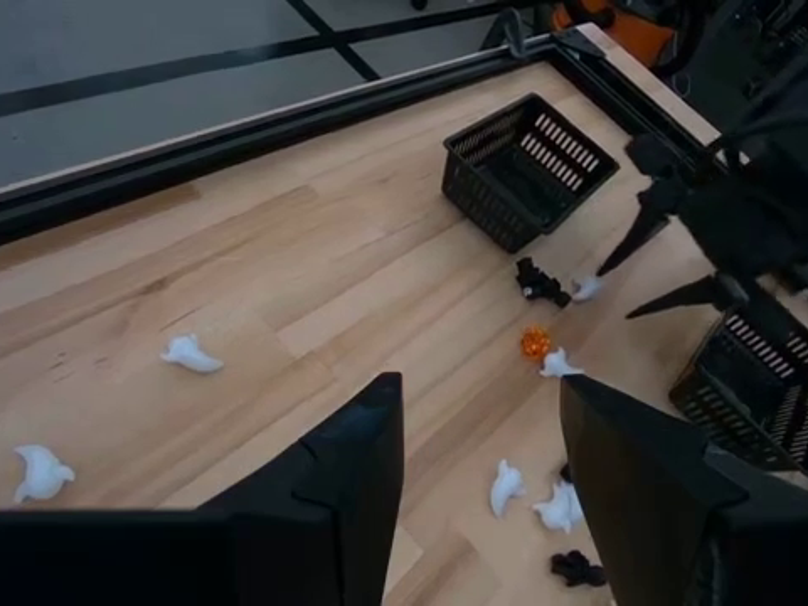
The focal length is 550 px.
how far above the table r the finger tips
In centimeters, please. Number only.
22.9
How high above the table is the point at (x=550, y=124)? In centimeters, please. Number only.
4.1
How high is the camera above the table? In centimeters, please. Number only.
31.9
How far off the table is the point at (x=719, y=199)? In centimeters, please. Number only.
14.3
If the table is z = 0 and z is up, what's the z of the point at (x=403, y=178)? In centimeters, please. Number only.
0.0
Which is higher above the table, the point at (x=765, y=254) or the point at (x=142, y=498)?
point at (x=765, y=254)
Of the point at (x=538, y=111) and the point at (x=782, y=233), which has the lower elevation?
point at (x=538, y=111)
